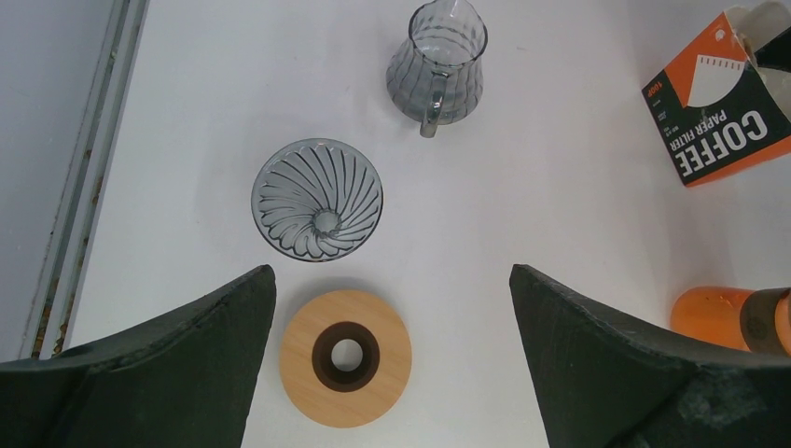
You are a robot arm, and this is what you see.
Query: How far forward is the box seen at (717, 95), measured from the fingertips along where the gripper points (cm)?
Result: 27
Query: If I wanted my jaws lined up with the box, how far would I slide sideways (cm)? Use signs: + is left.
Result: -32
